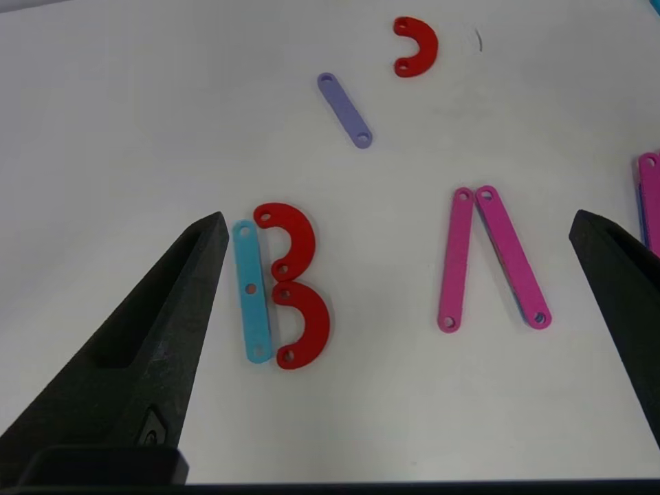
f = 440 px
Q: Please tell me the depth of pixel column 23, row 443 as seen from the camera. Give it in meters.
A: It's about 0.07 meters away.
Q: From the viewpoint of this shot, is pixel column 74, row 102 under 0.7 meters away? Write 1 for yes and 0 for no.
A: 1
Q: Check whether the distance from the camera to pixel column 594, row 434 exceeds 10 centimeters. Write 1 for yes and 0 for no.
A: 1
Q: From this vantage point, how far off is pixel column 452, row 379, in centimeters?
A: About 35 centimeters.
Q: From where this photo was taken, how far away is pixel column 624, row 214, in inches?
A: Looks like 15 inches.
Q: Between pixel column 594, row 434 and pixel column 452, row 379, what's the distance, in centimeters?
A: Close to 12 centimeters.
